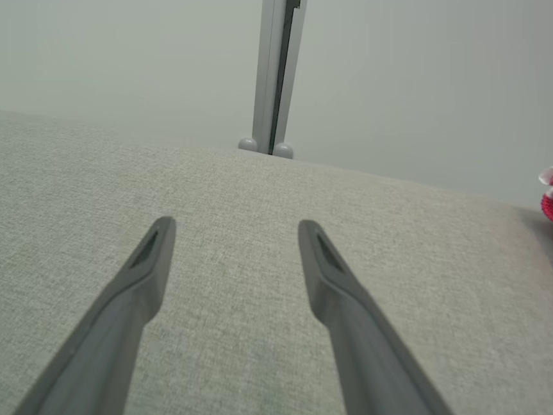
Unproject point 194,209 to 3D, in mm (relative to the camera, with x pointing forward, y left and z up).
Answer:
(219, 59, -1)

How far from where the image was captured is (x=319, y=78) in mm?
526

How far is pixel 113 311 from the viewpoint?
0.067m

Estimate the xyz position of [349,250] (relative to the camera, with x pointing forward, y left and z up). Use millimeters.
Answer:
(209, -46, -27)

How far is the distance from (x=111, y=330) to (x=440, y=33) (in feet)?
1.799

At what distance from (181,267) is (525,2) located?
538mm

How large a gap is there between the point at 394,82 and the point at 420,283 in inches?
16.00

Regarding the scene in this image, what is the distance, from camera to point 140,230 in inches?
7.54

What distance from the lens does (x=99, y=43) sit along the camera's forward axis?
0.552 m

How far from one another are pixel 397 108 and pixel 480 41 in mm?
132

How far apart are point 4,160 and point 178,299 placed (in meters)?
0.218

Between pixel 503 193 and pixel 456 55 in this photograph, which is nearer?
pixel 456 55

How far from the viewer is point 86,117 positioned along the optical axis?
0.647 metres

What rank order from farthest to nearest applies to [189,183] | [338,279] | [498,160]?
1. [498,160]
2. [189,183]
3. [338,279]

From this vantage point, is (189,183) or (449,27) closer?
(189,183)

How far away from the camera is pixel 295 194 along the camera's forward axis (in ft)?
0.846

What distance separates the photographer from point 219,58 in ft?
1.739

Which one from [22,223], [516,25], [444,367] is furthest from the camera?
[516,25]

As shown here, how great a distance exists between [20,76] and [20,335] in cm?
75.6

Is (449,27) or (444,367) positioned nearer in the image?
(444,367)

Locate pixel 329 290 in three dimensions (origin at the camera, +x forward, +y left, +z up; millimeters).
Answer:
(80, -13, -21)

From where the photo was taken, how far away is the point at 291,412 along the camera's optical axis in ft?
0.413

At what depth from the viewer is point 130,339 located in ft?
0.219
